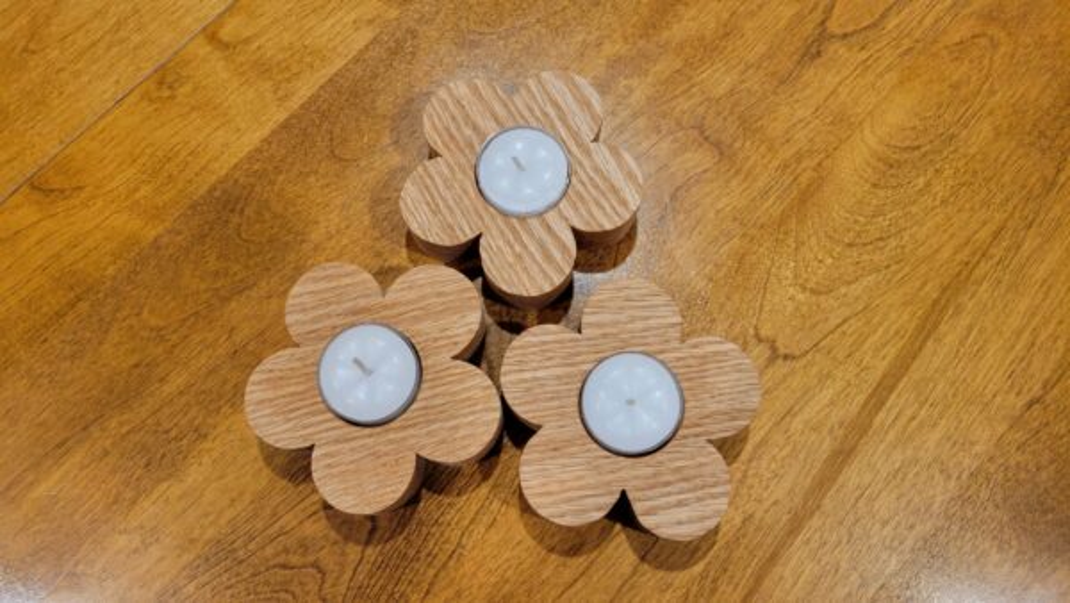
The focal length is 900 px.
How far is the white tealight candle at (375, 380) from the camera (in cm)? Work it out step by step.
Opposite edges: (317, 374), (421, 374)
Real size ~ 5.1 cm
Apparent size = 421 - 317 = 104 px
Depth = focal length * real size / apparent size = 900 * 5.1 / 104 = 44.1 cm
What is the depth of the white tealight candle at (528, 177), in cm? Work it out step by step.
Opposite edges: (474, 171), (570, 171)
Real size ~ 5.1 cm
Apparent size = 570 - 474 = 96 px
Depth = focal length * real size / apparent size = 900 * 5.1 / 96 = 47.8 cm
